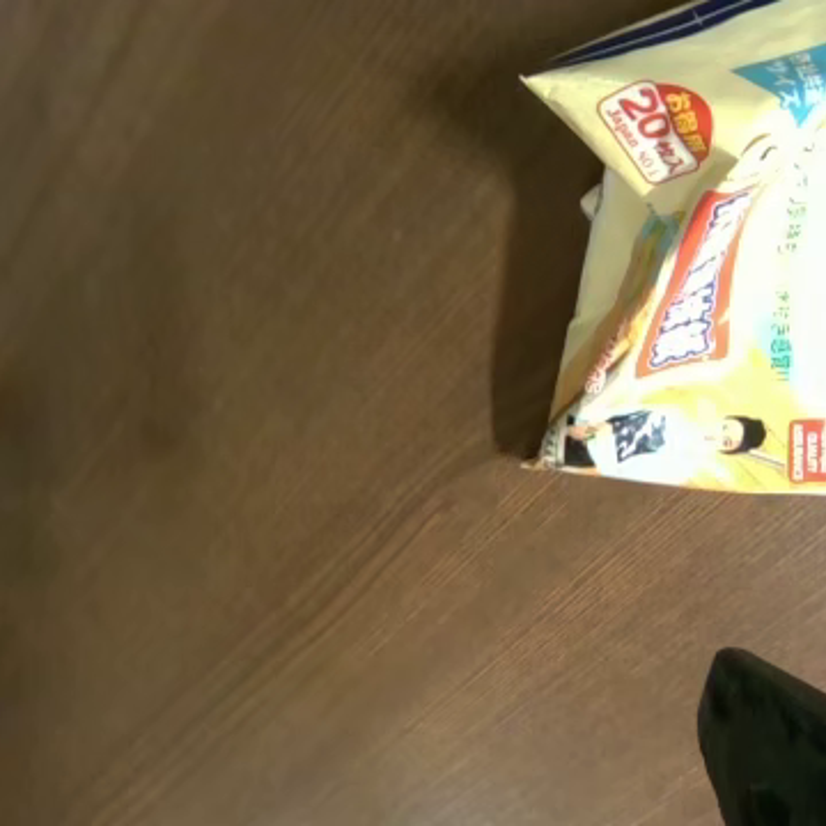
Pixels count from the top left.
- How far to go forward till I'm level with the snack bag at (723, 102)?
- Measured along the approach axis, the fingertips are short of the snack bag at (723, 102) by 0.190 m.
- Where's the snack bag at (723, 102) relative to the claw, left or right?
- The snack bag at (723, 102) is positioned to the gripper's right.
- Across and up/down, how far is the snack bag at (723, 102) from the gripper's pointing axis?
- To center the snack bag at (723, 102) on the tool axis, the gripper moves 0.123 m to the right and 0.063 m up.
